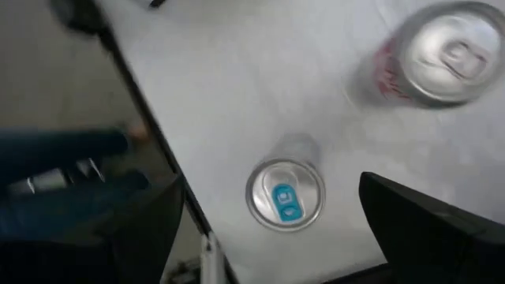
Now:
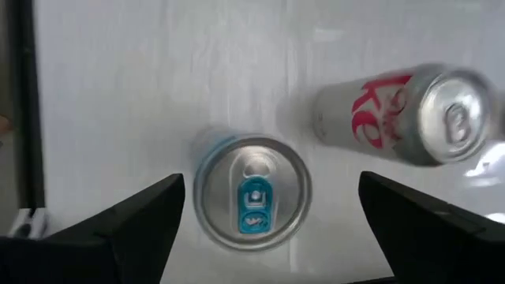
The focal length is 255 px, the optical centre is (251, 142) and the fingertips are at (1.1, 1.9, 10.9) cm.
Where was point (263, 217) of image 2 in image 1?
[294, 208]
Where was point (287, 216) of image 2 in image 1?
[313, 203]
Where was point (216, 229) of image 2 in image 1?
[270, 222]
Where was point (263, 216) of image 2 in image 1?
[294, 208]
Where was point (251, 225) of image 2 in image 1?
[288, 215]
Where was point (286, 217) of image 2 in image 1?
[313, 204]
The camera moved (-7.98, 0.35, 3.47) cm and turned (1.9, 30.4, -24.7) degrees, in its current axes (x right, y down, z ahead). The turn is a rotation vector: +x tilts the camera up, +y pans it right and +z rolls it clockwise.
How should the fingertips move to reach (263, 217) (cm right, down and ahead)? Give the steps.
Match in image 1: (294, 208)
Lens distortion: small
With the camera's turn undone = (294, 208) rotated by (-1.9, -30.4, 24.7) degrees = (120, 205)
Shift in x = 120 − 263 = -143 px
Pixels from centre = 120 − 251 = -131 px
Depth = (focal length × move right − pixels from centre × move ahead) / shift = (255 × (-7.98) − (-131) × 3.47) / (-143) = (-2034.9 − (-454.57)) / (-143) = -1580.33 / (-143) = 11.1 cm
Right of the camera = (x − centre x) × depth / focal length = (263 − 251) × 11.1 / 255 = 0.5 cm
Down from the camera = (y − centre y) × depth / focal length = (217 − 142) × 11.1 / 255 = 3.3 cm
From the fingertips = (right, down, depth) − fingertips = (0.5, 3.3, 11.1) − (1.1, 1.9, 10.9) = (-0.6, 1.4, 0.2) cm
Between the fingers? maybe
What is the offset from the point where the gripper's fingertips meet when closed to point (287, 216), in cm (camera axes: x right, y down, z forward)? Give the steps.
Match in image 1: (313, 203)
Lens distortion: small
With the camera's turn undone = (313, 203) rotated by (-1.9, -30.4, 24.7) degrees = (143, 206)
Shift in x = 143 − 287 = -144 px
Pixels from centre = 143 − 251 = -108 px
Depth = (focal length × move right − pixels from centre × move ahead) / shift = (255 × (-7.98) − (-108) × 3.47) / (-144) = (-2034.9 − (-374.76)) / (-144) = -1660.14 / (-144) = 11.5 cm
Right of the camera = (x − centre x) × depth / focal length = (287 − 251) × 11.5 / 255 = 1.6 cm
Down from the camera = (y − centre y) × depth / focal length = (216 − 142) × 11.5 / 255 = 3.3 cm
From the fingertips = (right, down, depth) − fingertips = (1.6, 3.3, 11.5) − (1.1, 1.9, 10.9) = (0.5, 1.4, 0.6) cm
Between the fingers? maybe
